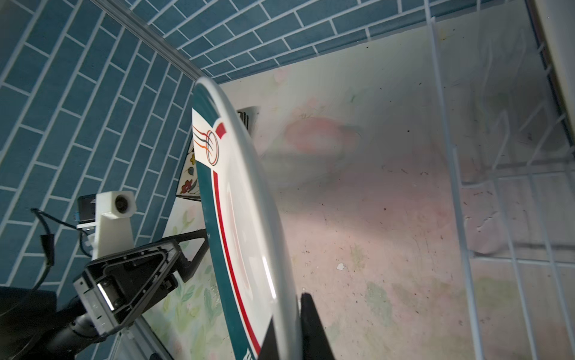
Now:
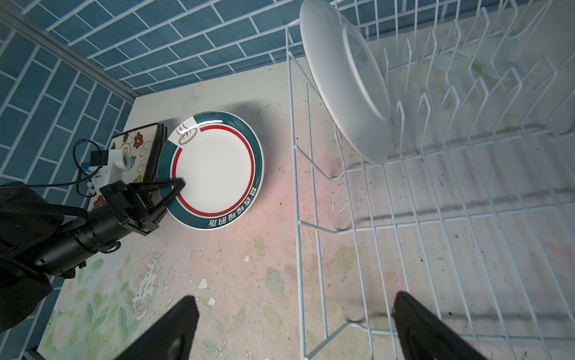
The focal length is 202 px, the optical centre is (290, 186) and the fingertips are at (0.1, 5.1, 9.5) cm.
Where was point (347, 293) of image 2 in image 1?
[492, 339]
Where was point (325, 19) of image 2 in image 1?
out of view
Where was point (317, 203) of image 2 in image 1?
[441, 215]
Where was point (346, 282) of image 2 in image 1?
[490, 324]
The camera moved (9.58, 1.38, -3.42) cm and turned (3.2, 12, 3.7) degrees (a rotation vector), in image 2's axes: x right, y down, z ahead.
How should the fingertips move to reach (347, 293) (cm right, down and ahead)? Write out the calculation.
In image 1: (492, 339)
Lens distortion: small
With the camera's turn undone = (492, 339) rotated by (-3.2, -12, -3.7) degrees = (435, 319)
Parallax in x = 435 - 347 = 88 px
Pixels from centre = 435 - 290 = 145 px
Depth = (focal length * move right - pixels from centre * move ahead) / parallax = (202 * 9.58 - 145 * (-3.42)) / 88 = (1935.16 - (-495.9)) / 88 = 2431.06 / 88 = 27.6 cm
Right of the camera ~ 7.8 cm
Down from the camera ~ 13.6 cm
From the fingertips = (right, down, depth) - fingertips = (7.8, 13.6, 27.6) - (0.1, 5.1, 9.5) = (7.7, 8.5, 18.1) cm
Between the fingers? no
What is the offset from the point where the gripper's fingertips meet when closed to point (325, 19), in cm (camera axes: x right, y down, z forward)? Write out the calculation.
In image 1: out of view, so can't triangulate
Depth by eye ~ 20.7 cm
Right of the camera ~ 3.6 cm
Down from the camera ~ -16.0 cm
From the fingertips = (right, down, depth) - fingertips = (3.6, -16.0, 20.7) - (0.1, 5.1, 9.5) = (3.5, -21.1, 11.2) cm
Between the fingers? no
